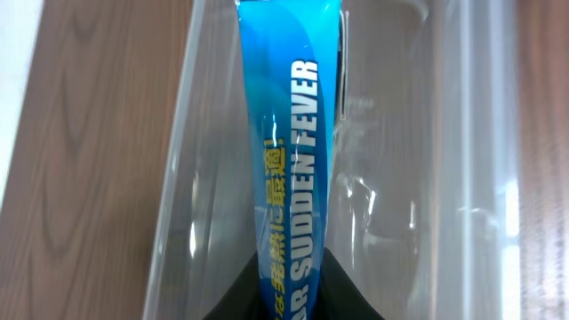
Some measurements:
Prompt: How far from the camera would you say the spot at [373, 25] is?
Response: 215 millimetres

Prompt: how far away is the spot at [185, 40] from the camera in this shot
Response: 279 millimetres

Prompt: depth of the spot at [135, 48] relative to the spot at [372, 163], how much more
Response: 104 millimetres

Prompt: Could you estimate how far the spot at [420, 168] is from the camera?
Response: 186 millimetres

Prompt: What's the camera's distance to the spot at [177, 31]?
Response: 286 millimetres

